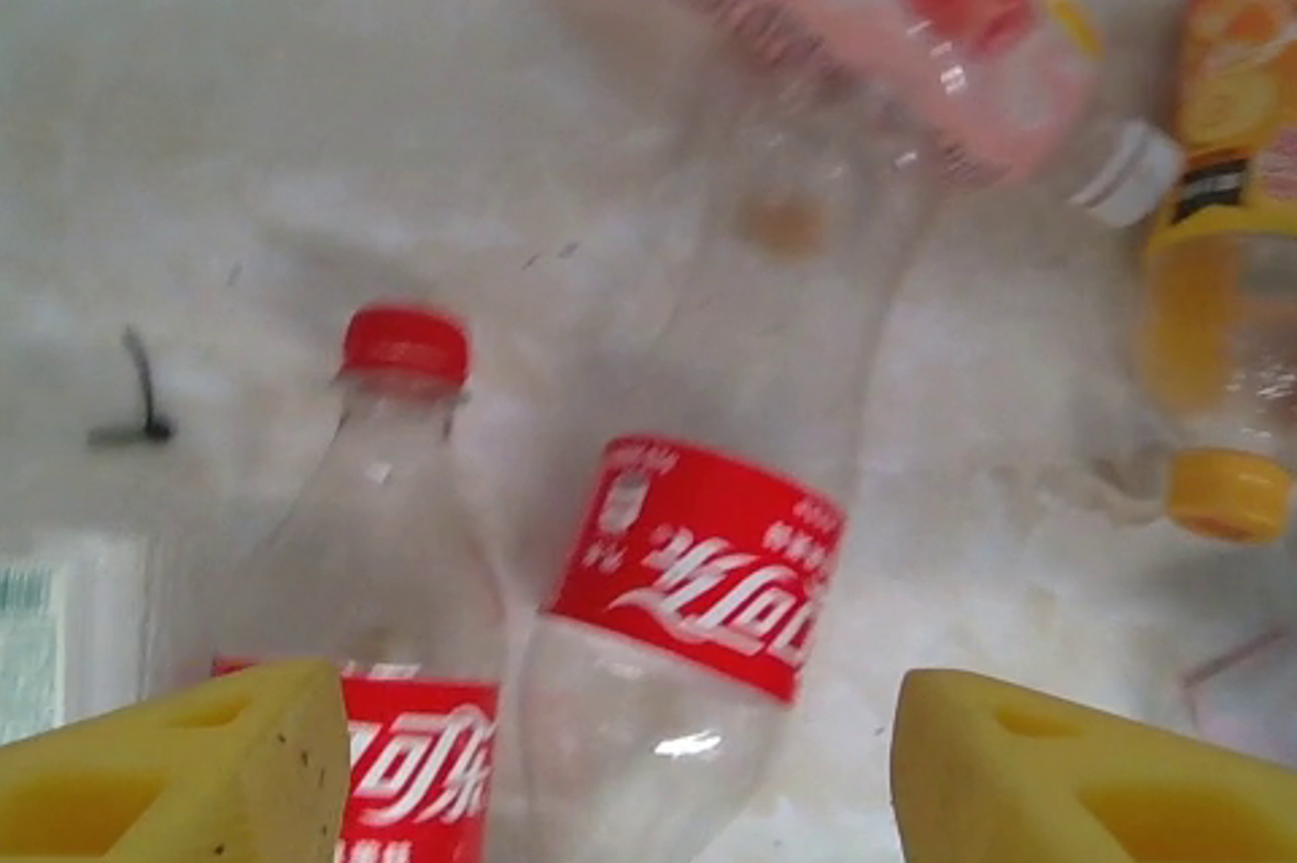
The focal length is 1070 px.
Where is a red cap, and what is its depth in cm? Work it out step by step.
Position in the image: (395, 335)
Edge pixels: (347, 332), (467, 350)
Span in pixels = sqrt((467 - 347)**2 + (350 - 332)**2) = 121 px
True span ~ 2.8 cm
Distance = focal length * true span / span in pixels = 1070 * 2.8 / 121 = 24.8 cm
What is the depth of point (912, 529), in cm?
30.8
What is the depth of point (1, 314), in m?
0.263
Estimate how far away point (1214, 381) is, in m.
0.305
